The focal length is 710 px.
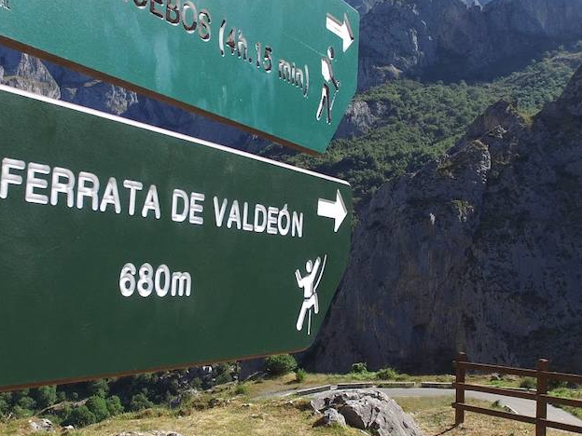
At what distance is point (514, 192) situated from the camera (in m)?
56.9

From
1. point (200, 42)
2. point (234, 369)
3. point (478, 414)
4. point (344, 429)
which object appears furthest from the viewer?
point (234, 369)

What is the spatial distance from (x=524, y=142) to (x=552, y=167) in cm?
320

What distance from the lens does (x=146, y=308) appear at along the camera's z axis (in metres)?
1.65

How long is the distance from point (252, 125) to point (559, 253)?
183ft

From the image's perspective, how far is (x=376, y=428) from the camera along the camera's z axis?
10244mm

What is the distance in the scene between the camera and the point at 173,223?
1726 millimetres

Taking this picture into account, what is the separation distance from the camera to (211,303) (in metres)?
1.88

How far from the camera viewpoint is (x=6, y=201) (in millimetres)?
1317

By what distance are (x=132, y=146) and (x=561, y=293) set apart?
54.7m

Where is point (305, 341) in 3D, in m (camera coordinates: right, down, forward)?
(0.05, 0.43, 2.47)

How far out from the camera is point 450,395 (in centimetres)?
1718

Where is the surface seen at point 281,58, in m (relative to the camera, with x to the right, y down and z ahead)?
(-0.03, -0.51, 2.26)

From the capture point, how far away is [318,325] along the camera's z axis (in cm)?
250

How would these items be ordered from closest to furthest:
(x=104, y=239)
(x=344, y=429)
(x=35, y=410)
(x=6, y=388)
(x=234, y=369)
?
(x=6, y=388), (x=104, y=239), (x=344, y=429), (x=35, y=410), (x=234, y=369)

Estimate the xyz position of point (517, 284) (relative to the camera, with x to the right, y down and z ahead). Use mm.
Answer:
(16616, 4931, 52876)

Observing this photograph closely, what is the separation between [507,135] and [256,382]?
149 feet

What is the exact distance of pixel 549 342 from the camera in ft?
163

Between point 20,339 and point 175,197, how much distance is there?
539mm

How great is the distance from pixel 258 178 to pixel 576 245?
56.6 m

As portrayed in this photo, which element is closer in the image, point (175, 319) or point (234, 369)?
point (175, 319)

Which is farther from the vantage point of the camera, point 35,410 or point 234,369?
point 234,369
